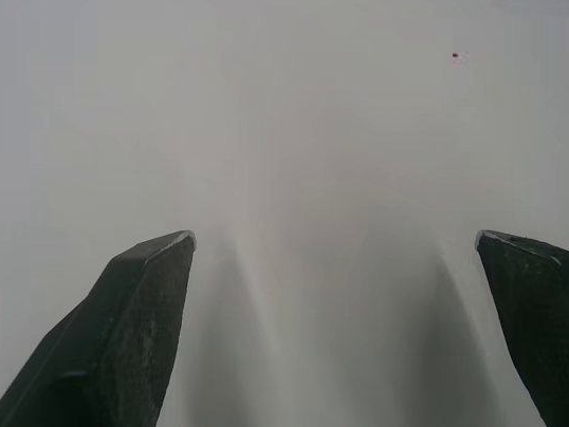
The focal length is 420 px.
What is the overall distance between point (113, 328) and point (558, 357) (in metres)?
0.072

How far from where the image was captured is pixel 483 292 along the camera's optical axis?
4.26 inches

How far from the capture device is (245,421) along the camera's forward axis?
0.336 feet

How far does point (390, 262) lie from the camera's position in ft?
0.374

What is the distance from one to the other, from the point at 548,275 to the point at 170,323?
0.072 metres

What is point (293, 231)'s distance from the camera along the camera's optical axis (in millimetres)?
121

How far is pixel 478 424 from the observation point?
0.311 feet

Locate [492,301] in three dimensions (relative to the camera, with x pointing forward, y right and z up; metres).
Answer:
(0.107, 0.055, -0.023)

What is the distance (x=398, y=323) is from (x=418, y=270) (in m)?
0.016

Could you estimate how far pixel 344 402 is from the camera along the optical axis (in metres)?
0.102

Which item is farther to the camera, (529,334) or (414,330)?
(414,330)

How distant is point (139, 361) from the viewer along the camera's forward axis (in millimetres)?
69

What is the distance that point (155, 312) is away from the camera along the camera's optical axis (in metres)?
0.077

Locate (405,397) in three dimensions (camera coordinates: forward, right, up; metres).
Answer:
(0.100, 0.030, -0.045)

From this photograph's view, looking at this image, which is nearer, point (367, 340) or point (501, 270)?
point (501, 270)

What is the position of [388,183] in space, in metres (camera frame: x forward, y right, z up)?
(0.123, 0.031, 0.009)

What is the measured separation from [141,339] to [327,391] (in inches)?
2.11

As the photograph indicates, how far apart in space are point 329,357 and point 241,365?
2.3 cm

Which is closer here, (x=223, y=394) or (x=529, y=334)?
(x=529, y=334)

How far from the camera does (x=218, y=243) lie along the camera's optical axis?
0.122m
